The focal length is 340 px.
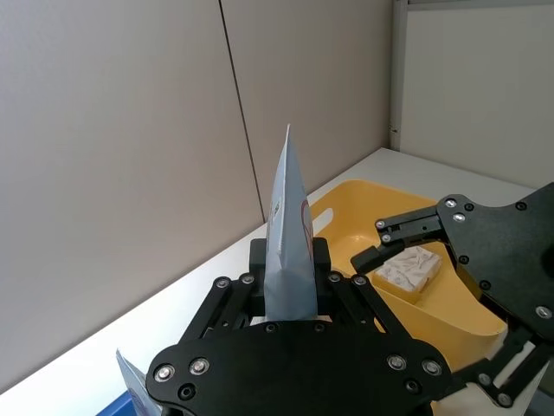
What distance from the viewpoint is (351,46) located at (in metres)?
0.720

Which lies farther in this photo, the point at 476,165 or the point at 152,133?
the point at 476,165

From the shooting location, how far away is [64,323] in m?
0.491

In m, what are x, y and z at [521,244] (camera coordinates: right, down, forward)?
(0.118, 0.017, 0.163)

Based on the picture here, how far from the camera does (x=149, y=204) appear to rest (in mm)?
523

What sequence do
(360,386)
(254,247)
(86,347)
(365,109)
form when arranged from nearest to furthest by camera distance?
(360,386) → (254,247) → (86,347) → (365,109)

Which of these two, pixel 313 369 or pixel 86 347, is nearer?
pixel 313 369

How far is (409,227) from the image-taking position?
0.190m

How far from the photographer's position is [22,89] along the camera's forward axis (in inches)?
14.36

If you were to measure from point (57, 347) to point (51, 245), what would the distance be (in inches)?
6.55

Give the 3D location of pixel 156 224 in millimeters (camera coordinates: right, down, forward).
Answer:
(-192, 25, 545)

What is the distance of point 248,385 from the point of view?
0.329 feet

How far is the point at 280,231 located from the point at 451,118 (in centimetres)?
78.0

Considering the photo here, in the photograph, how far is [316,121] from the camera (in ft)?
2.402

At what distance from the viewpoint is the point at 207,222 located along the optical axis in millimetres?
620

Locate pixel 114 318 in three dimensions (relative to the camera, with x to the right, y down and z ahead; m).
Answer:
(-0.262, 0.177, 0.549)

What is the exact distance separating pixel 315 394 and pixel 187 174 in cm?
49.5

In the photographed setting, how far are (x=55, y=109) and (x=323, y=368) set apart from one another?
1.405 feet

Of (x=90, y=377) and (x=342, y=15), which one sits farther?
(x=342, y=15)

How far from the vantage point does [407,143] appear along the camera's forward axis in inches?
35.41

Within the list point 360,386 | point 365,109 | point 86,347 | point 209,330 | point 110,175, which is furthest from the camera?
point 365,109

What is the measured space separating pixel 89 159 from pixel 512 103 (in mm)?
766

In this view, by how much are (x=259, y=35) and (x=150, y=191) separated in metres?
0.307
